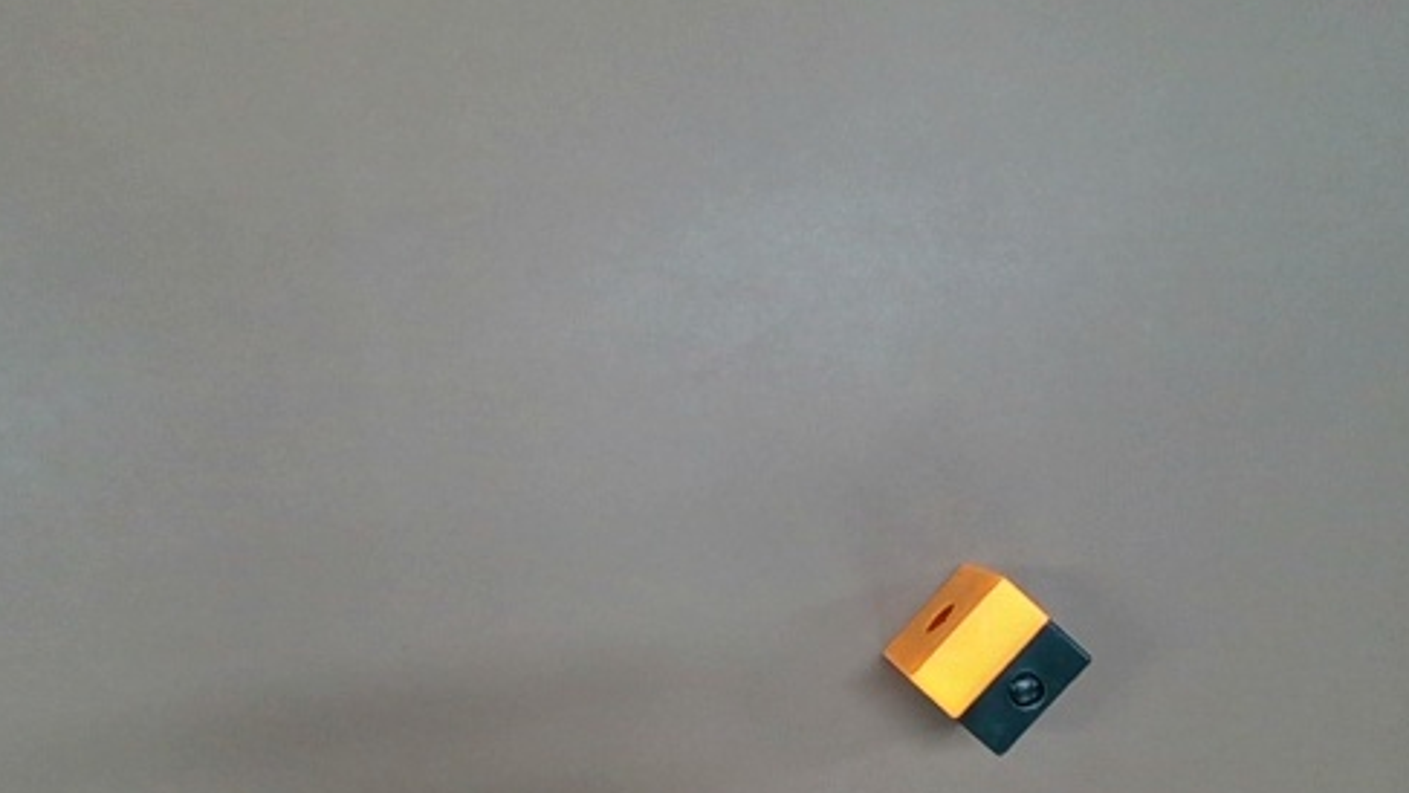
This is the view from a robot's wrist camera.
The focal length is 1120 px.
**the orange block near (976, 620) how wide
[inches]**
About 2.8 inches.

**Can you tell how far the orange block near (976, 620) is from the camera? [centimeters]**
Roughly 56.8 centimeters.

